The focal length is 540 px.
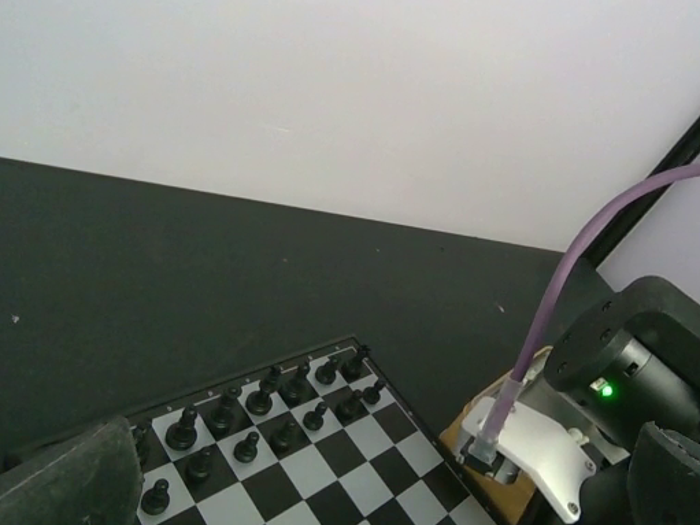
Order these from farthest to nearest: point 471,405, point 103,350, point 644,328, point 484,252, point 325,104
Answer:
point 484,252
point 325,104
point 471,405
point 103,350
point 644,328

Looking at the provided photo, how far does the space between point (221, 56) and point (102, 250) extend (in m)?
0.218

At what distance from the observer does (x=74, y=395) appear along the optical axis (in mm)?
368

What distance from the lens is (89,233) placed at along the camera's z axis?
0.495 meters

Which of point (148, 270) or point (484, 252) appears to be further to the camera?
point (484, 252)

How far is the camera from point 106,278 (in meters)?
0.460

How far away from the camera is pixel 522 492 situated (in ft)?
1.313

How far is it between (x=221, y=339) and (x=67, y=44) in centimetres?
29.7

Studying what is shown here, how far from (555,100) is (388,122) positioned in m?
0.239

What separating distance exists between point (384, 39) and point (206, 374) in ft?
1.276

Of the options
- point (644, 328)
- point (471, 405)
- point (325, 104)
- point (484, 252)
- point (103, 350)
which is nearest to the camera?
point (644, 328)

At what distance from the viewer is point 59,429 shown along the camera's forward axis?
0.346 meters

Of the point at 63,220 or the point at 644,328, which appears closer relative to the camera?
the point at 644,328

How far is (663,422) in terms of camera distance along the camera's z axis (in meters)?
0.213

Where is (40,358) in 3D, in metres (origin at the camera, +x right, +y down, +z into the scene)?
(-0.213, 0.066, 0.380)

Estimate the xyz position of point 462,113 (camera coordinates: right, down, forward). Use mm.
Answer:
(142, -188, 671)

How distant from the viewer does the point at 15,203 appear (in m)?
0.488

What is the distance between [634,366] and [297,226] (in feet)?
1.526

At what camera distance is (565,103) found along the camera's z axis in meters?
0.711

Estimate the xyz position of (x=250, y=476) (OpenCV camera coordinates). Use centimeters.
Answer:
(-6.6, 14.1, 35.5)

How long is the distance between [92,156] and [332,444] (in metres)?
0.390

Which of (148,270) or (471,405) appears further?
(148,270)

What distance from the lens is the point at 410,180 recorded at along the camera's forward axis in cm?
72.1
